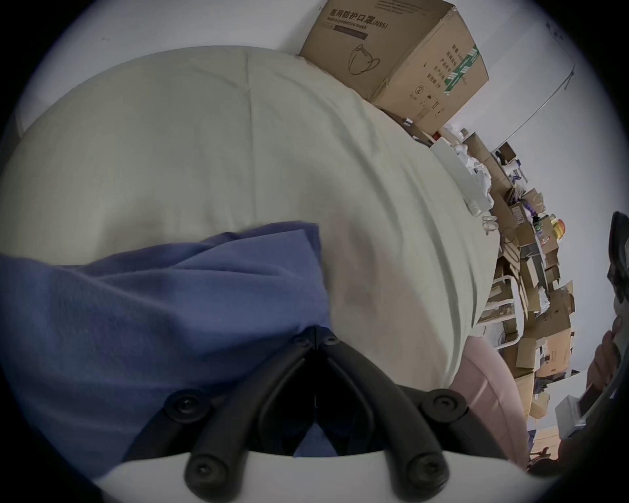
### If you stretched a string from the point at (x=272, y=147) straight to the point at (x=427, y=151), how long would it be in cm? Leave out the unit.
52

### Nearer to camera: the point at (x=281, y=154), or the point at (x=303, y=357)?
point at (x=303, y=357)

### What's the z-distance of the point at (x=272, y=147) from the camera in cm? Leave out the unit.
16

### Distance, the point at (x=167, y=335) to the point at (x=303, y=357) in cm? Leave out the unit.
7

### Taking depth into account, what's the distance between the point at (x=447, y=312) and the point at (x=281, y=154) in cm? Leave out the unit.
26

